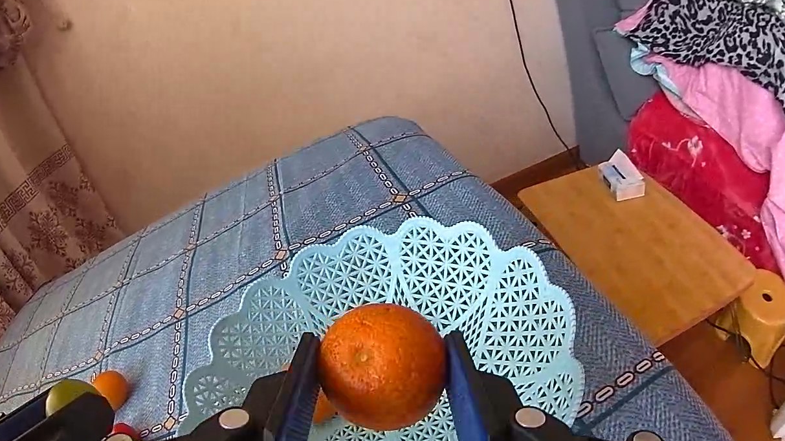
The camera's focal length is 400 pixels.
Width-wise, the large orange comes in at 3.5 cm.
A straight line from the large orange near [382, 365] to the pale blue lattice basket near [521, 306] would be 12.1 cm long.
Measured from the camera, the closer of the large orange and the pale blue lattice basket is the large orange.
